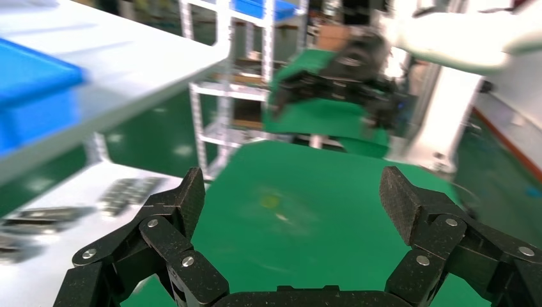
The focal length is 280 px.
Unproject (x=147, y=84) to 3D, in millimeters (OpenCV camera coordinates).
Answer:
(-192, -113, 429)

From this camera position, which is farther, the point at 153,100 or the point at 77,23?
the point at 77,23

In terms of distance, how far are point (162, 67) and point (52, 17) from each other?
0.292 meters

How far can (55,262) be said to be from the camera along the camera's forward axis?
61.6 centimetres

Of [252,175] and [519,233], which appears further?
[519,233]

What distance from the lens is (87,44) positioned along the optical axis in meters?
0.507

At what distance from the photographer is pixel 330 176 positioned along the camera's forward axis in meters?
0.755

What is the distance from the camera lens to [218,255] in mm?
508

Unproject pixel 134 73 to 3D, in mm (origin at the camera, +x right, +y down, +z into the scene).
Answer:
(-224, -137, 453)

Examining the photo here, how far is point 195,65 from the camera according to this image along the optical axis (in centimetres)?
52.4

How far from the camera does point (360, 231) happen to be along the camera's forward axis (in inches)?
23.13

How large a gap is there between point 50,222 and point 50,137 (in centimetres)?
58.8

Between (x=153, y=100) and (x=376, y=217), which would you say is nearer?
(x=153, y=100)

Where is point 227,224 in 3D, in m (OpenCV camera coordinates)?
(-0.092, 0.141, 0.577)

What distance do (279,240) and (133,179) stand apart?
0.582 m

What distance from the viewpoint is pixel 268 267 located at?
49.6cm

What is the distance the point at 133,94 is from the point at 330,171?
21.22 inches

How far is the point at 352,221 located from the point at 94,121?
515 millimetres

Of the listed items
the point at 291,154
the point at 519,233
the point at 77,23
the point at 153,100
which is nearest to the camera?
the point at 153,100

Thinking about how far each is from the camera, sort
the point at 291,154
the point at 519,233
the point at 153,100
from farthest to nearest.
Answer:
the point at 519,233 → the point at 291,154 → the point at 153,100

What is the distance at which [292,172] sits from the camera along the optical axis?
2.491 ft

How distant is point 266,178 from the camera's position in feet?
2.379

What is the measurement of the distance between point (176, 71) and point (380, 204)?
534 mm
